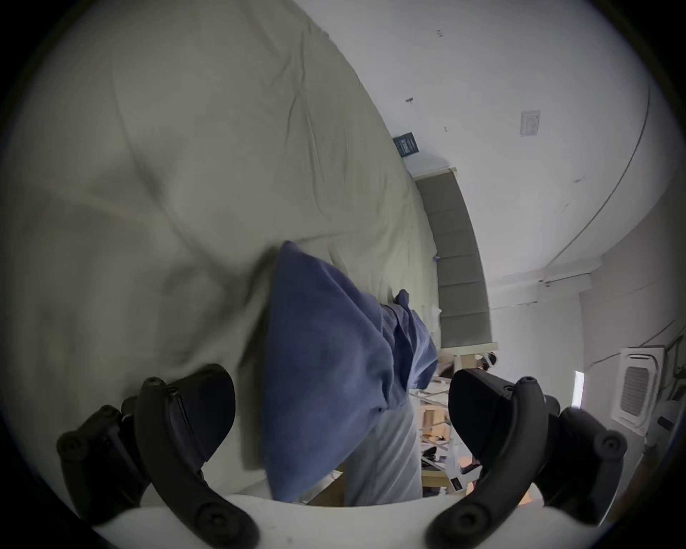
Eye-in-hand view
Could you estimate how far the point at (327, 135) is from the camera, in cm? 23.1 centimeters.
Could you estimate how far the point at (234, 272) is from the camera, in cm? 10.2 centimeters.
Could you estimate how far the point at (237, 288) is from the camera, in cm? 10.2 centimeters.
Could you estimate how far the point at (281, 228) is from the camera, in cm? 14.2 centimeters.
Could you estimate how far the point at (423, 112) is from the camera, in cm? 83.2 centimeters.
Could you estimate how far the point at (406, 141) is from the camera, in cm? 104.2 centimeters.
